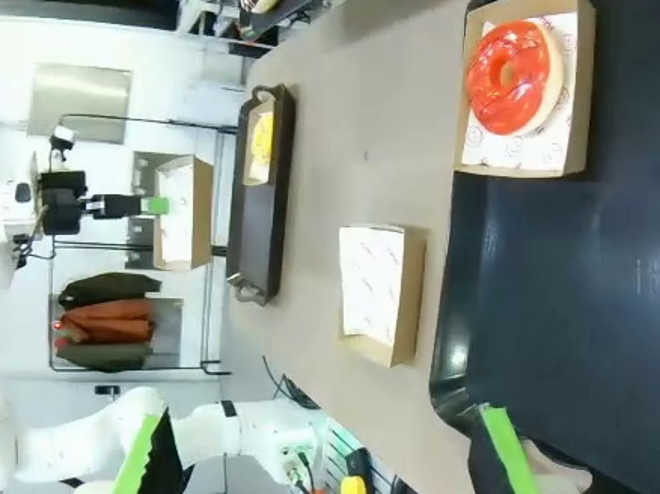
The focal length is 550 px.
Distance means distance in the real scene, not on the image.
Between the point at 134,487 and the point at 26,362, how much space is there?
4697 mm

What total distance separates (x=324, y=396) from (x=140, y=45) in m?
4.486

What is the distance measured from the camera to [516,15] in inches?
15.59

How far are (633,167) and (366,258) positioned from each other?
361 millimetres

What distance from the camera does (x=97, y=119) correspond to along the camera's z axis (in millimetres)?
4275

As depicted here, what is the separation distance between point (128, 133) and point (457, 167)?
442.1 centimetres

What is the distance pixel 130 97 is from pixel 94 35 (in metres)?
0.687

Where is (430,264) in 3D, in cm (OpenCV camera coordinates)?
(10.2, 1.7, 54.8)

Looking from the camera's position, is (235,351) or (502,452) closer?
(502,452)

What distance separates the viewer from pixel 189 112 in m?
4.571

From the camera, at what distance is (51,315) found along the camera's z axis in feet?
13.291

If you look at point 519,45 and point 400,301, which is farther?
point 400,301

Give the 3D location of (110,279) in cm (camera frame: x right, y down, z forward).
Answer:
(-176.6, 25.0, 415.5)

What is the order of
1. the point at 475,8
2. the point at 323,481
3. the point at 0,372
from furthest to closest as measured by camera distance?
the point at 0,372, the point at 323,481, the point at 475,8

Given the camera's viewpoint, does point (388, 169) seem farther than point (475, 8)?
Yes

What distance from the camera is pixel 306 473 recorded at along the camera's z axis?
3.465 feet

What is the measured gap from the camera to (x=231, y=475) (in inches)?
169.56

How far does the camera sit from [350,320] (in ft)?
2.170

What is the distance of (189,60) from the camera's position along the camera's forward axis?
456.3cm

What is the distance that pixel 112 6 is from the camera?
4.430m

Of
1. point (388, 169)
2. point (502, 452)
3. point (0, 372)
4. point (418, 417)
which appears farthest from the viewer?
point (0, 372)

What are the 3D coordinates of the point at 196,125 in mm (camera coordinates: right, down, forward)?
(-1158, -1068, 4601)

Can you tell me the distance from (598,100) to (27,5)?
5218 millimetres
